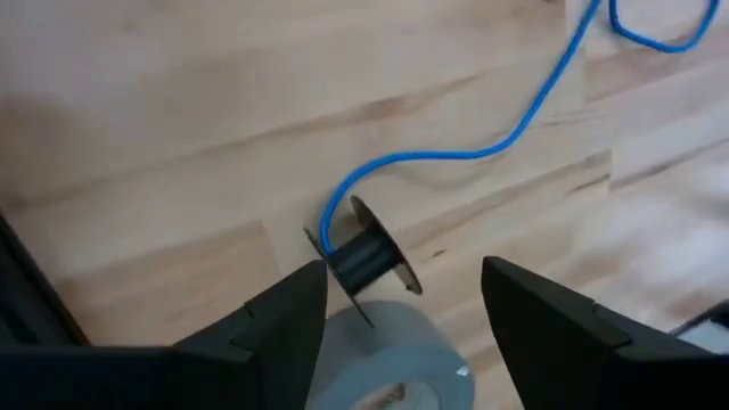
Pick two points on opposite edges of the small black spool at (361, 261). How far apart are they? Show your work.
Actual span ≈ 3.9 cm
Endpoints: (337, 278), (394, 240)
Span in pixels = √((394 − 337)² + (278 − 240)²) = 69 px
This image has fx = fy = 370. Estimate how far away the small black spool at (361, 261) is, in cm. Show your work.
Depth = focal length × actual span / span in pixels = 370 × 3.9 / 69 = 20.9 cm
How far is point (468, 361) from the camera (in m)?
0.333
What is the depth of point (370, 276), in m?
0.211
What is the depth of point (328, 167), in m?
0.228
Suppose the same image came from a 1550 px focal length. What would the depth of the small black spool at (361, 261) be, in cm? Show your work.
Depth = focal length × actual span / span in pixels = 1550 × 3.9 / 69 = 87.6 cm
